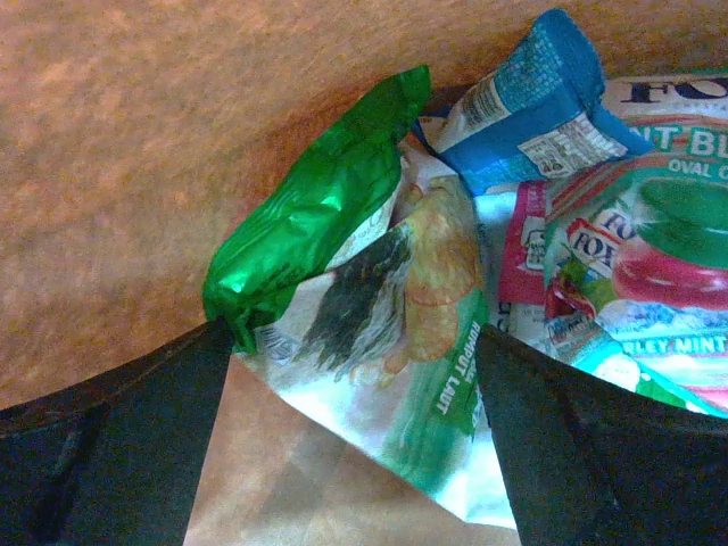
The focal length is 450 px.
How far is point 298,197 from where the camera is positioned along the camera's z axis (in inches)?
5.48

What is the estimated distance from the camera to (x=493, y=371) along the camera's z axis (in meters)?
0.13

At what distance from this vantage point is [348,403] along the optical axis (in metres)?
0.15

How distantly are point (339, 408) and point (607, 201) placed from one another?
123 mm

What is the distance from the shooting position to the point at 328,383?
0.15 meters

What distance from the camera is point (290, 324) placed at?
14.3 cm

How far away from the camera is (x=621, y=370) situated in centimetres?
16.9

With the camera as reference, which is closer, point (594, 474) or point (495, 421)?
point (594, 474)

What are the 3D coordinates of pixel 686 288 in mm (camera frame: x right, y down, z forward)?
(110, 4, 147)

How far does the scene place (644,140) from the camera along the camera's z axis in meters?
0.15

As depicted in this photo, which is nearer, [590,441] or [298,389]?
[590,441]

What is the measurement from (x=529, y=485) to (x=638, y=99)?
0.458ft

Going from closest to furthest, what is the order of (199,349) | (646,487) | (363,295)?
(646,487)
(199,349)
(363,295)

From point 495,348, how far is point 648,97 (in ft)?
0.36

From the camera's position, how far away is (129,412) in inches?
3.32

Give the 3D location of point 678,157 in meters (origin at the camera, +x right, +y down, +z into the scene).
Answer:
(0.110, -0.040, 0.150)

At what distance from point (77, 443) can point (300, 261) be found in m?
0.08

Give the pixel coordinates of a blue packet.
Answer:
(536, 91)
